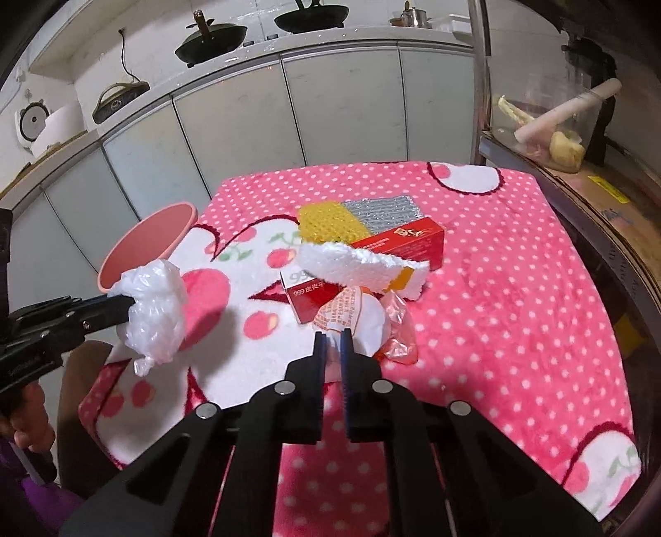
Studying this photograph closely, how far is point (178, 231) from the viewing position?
17.30 inches

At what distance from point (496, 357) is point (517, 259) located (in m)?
0.113

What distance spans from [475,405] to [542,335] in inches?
3.38

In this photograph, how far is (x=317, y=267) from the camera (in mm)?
162

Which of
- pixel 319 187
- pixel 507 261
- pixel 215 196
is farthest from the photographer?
pixel 215 196

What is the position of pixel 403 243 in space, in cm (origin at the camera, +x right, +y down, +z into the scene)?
(5.4, -2.2, 18.7)

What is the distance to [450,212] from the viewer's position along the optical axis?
0.266 metres

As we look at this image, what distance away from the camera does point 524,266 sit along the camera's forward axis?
0.197 m

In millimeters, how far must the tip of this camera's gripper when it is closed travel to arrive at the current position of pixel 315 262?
54

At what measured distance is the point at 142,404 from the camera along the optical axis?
0.508 ft

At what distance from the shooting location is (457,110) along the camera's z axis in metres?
0.751

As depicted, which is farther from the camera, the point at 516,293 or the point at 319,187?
the point at 319,187

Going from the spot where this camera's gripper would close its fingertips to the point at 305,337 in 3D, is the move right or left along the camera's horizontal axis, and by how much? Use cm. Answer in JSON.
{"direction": "left", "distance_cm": 2.0}

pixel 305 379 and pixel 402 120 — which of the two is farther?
pixel 402 120

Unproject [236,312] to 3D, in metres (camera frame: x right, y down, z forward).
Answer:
(-0.086, 0.036, 0.216)

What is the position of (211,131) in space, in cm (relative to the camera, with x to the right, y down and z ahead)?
(-41.1, -48.5, 70.7)

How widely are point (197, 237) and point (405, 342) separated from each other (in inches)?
11.35

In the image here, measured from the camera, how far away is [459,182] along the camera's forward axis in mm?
299

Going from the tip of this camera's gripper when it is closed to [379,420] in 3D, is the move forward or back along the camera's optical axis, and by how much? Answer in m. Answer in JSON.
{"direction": "back", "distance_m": 0.062}

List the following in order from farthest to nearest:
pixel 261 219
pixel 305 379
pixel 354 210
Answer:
pixel 261 219 → pixel 354 210 → pixel 305 379

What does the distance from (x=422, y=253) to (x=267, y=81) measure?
0.784m

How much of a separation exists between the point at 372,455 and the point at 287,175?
372 millimetres

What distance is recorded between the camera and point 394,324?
0.511 feet

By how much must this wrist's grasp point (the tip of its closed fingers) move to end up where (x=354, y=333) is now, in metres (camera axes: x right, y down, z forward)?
(0.011, -0.003, 0.006)

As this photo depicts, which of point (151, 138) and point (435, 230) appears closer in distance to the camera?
point (435, 230)

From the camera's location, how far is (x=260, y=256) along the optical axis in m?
0.264

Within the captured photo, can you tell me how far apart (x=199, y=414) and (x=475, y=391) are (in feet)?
0.520
